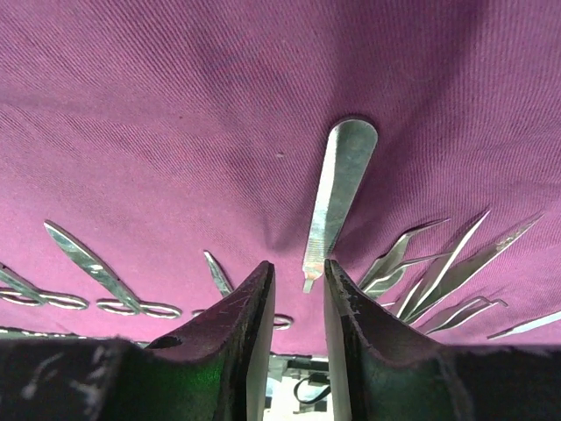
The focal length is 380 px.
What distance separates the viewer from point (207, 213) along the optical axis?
0.411 feet

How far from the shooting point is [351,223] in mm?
121

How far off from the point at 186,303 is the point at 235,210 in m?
0.13

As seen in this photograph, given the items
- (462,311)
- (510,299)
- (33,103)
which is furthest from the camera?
(462,311)

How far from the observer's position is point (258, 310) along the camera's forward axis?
0.10 meters

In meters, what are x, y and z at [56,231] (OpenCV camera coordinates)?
(-0.084, 0.008, 0.148)

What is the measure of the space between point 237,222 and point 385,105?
0.07m

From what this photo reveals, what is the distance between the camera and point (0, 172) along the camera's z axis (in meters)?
0.12

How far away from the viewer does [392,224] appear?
12.0 centimetres

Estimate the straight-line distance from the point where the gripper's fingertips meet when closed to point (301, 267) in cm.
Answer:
1.1

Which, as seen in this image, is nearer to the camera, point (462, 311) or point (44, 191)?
point (44, 191)

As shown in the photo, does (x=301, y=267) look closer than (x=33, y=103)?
No

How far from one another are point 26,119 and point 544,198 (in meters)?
0.13

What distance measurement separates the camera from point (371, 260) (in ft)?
0.48

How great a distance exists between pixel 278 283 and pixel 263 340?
0.246 feet

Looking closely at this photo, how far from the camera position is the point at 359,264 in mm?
149

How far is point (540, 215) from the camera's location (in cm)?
10.6

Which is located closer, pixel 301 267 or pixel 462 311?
pixel 301 267

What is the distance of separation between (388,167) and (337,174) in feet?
0.04

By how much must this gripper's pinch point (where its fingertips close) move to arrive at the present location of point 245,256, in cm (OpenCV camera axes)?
(-2.1, -0.3, 0.6)

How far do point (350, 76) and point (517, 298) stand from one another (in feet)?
0.52

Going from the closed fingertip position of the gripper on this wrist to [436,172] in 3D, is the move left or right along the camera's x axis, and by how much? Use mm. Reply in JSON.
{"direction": "right", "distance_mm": 33}

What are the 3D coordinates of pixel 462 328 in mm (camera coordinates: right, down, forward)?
(113, 73, 226)

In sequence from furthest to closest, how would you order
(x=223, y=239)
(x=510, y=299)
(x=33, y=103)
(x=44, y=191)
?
1. (x=510, y=299)
2. (x=223, y=239)
3. (x=44, y=191)
4. (x=33, y=103)

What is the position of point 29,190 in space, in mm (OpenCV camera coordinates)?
(-78, -6, 123)

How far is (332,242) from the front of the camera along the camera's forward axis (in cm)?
13.3

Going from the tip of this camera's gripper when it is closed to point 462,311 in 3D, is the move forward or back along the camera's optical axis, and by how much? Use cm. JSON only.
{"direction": "forward", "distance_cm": 4.5}
